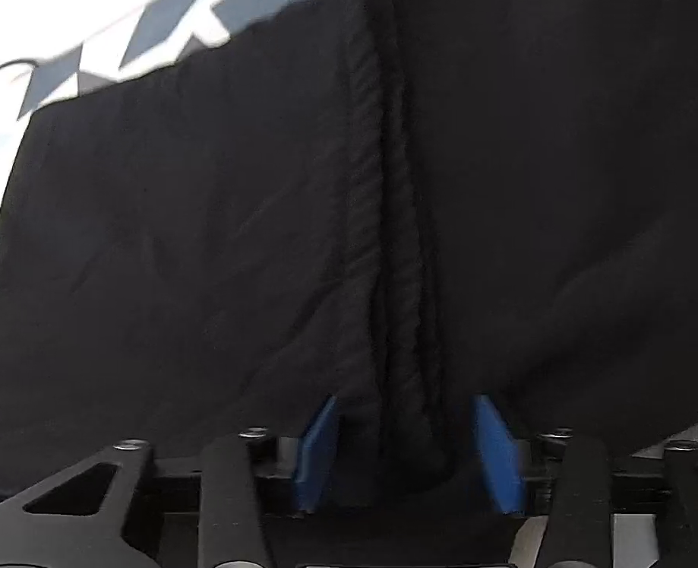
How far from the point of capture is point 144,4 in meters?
0.451

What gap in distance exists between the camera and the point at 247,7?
39.8 centimetres

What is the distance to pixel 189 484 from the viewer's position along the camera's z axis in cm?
8.2

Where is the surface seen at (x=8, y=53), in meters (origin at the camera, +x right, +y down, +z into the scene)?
(-0.371, -0.239, 0.481)

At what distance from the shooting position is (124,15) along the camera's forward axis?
1.500ft

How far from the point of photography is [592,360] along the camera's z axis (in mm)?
130

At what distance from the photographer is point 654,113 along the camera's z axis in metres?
0.181

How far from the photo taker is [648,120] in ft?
0.593

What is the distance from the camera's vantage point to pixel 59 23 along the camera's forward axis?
0.456 meters

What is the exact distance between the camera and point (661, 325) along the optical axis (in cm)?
12.4
